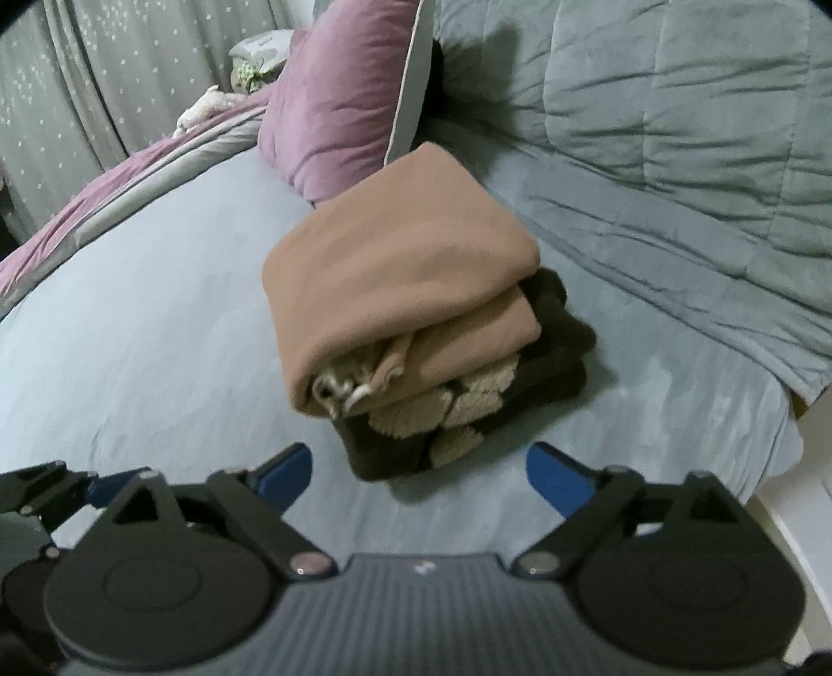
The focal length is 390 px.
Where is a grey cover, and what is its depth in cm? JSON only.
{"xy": [700, 104], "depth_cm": 20.1}
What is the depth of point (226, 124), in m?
0.85
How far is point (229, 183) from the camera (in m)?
0.74
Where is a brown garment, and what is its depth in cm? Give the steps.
Location: (417, 252)
Endpoints: (275, 333), (522, 225)
Size in the image = √((522 - 275)² + (333 - 225)²) = 270 px
Actual size ≈ 18.1 cm
Distance from the camera = focal length × actual size / size in the image = 390 × 18.1 / 270 = 26.1 cm
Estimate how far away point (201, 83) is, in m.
1.62
